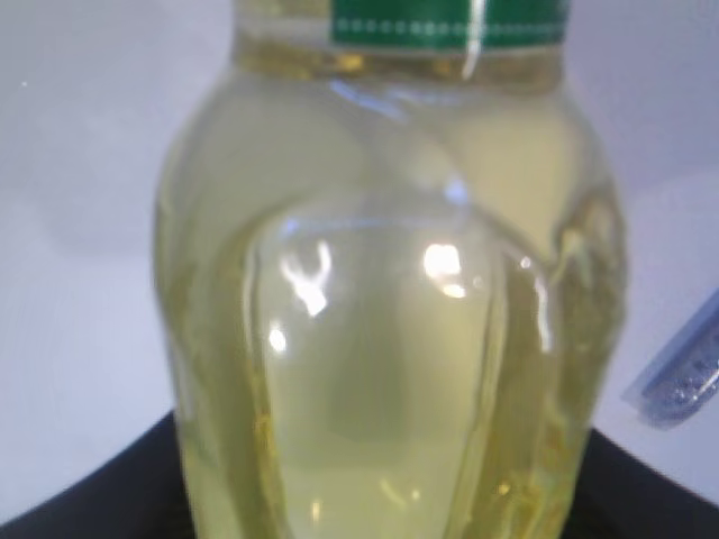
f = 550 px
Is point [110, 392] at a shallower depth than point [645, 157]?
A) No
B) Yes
A
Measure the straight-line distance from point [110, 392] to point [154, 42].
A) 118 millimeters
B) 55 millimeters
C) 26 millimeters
A
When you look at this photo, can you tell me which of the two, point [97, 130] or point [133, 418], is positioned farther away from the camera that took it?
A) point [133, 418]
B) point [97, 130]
A
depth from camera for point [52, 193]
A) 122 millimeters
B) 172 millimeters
B
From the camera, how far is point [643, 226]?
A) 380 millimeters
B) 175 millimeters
B
